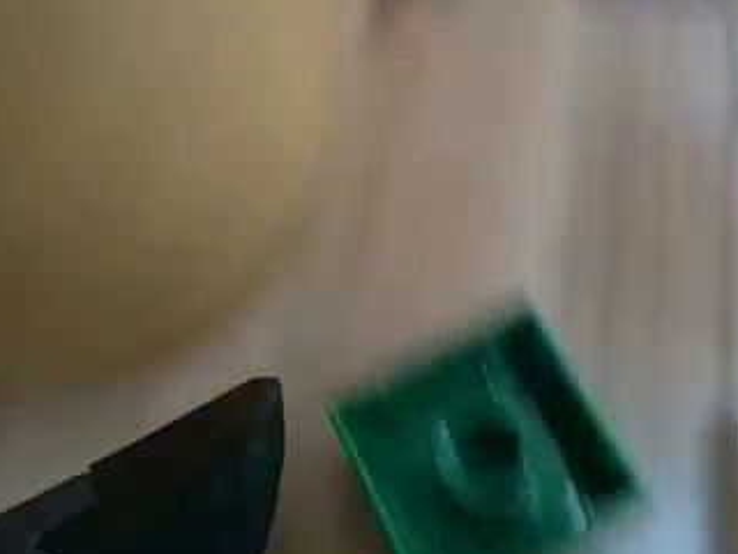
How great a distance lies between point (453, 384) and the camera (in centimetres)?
10.4

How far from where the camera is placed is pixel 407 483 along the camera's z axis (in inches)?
3.94

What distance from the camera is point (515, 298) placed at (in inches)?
5.12

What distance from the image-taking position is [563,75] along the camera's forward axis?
0.148 meters

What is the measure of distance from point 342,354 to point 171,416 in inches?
1.23

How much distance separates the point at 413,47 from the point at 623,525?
103 millimetres

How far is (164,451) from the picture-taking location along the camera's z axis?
0.082 metres

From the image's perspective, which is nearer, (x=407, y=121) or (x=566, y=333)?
(x=566, y=333)

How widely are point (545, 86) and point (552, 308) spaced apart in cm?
4.8

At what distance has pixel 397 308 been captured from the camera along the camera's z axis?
13.3 centimetres

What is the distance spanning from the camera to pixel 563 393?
0.100 meters

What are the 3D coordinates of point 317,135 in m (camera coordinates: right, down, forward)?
(-0.010, -0.028, 0.148)

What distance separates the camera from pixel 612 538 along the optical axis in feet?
0.364

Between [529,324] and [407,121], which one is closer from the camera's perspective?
[529,324]

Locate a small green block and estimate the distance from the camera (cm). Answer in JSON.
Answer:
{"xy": [485, 453], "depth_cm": 10.0}

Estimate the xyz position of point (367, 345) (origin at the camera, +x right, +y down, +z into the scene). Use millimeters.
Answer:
(0, 12, 131)

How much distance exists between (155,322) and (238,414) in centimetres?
4.4

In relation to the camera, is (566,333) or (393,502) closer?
(393,502)
